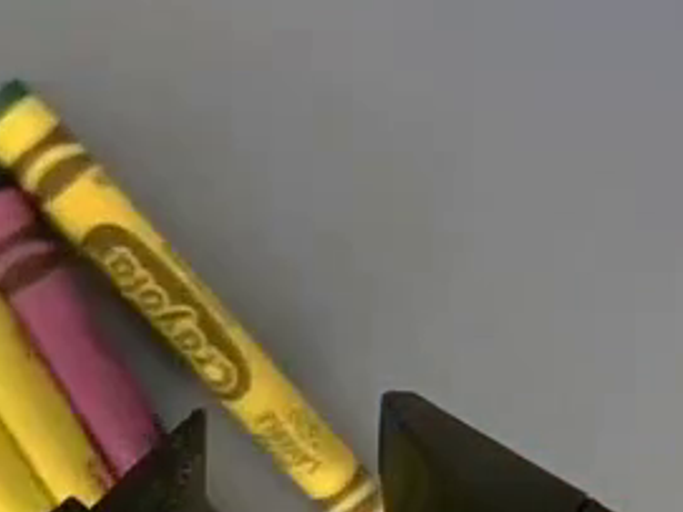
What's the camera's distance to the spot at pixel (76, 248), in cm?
10 cm from the camera.
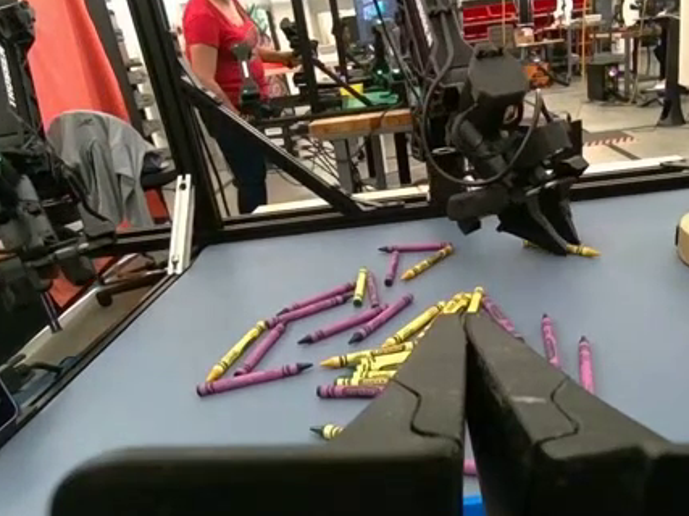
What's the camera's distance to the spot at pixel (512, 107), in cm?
54 cm from the camera.
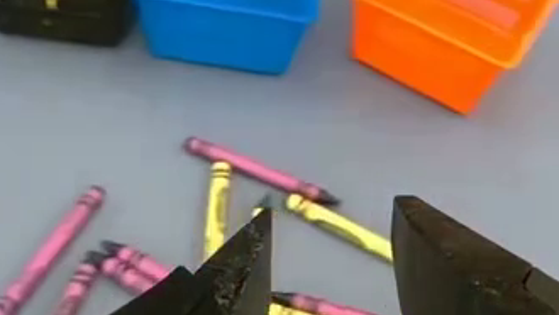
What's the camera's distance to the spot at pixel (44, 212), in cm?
27 cm from the camera.
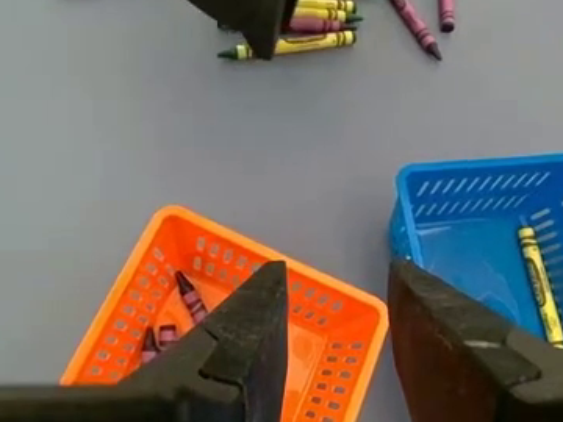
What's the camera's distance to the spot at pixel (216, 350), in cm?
7 cm from the camera.
